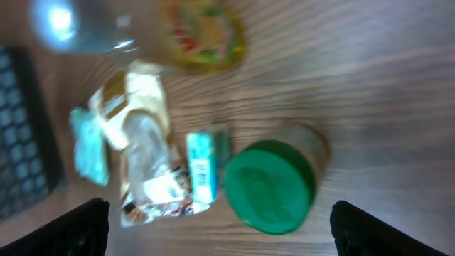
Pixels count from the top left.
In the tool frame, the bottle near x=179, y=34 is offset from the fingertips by 3.0 cm left, 6.4 cm up and 8.9 cm forward.
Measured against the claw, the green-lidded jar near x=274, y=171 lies right.
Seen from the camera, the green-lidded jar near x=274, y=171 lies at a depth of 15.5 cm.
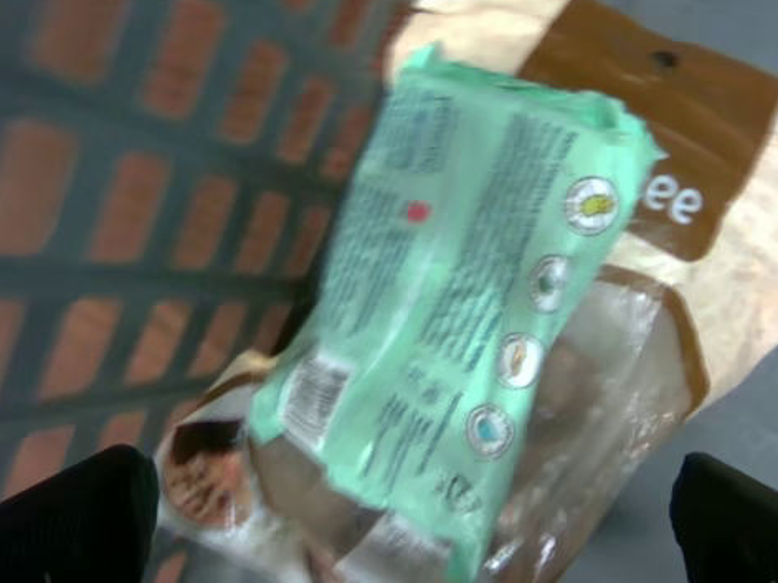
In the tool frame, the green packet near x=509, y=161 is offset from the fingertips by 2.4 cm right, 4.3 cm up and 5.5 cm forward.
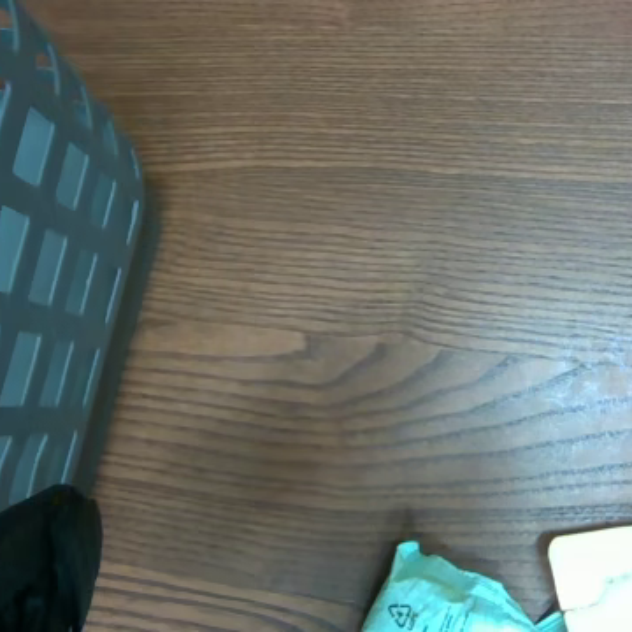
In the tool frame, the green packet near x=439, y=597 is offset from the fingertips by 3.0 cm right, 13.5 cm down and 8.9 cm forward.
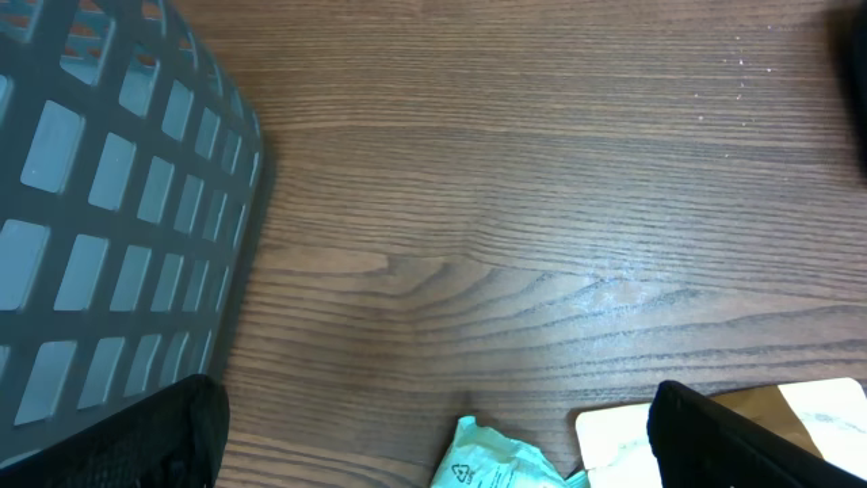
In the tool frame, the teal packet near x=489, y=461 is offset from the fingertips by 3.0 cm right, 13.4 cm down and 8.8 cm forward.
